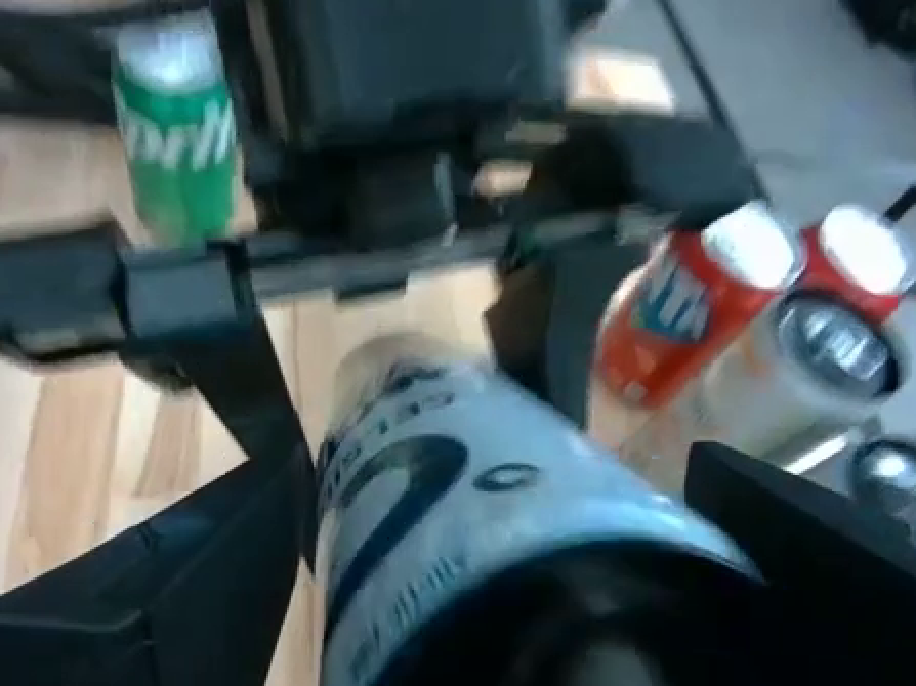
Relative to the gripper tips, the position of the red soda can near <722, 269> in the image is higher.
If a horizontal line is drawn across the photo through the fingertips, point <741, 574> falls below it.
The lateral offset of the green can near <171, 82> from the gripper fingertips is 0.161 meters to the left.
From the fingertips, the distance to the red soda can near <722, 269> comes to 0.245 meters.
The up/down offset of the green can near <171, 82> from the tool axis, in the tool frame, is 0.072 meters up.
